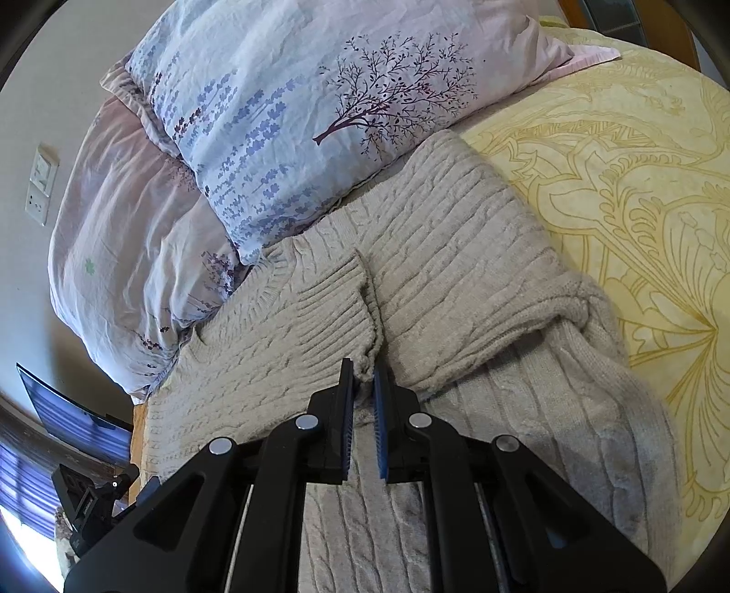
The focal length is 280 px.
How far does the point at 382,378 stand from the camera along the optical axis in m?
0.104

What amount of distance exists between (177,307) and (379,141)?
12.15 inches

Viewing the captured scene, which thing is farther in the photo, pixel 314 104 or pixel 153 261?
pixel 153 261

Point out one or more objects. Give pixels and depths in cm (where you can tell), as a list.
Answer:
- floral pillows (283, 119): 18.6 cm
- sweater (456, 255): 12.0 cm
- yellow patterned bedspread (639, 192)

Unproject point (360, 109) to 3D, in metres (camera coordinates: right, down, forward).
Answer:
(-0.003, -0.140, 0.177)

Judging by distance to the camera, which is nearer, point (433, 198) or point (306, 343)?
point (433, 198)

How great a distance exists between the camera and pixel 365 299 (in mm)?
143

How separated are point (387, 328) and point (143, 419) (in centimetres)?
62.2

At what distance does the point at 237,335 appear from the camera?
25.4cm

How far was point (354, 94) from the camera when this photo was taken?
0.170 meters

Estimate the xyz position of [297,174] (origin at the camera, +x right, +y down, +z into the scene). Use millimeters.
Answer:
(-55, -100, 212)

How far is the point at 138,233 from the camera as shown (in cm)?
26.7

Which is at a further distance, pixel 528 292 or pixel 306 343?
pixel 306 343

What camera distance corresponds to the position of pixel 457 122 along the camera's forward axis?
20.1 cm

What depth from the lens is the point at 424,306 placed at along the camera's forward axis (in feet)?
0.398

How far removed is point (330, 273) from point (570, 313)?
0.139 m

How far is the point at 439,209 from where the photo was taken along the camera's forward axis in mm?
135

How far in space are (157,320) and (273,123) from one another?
31.0 centimetres
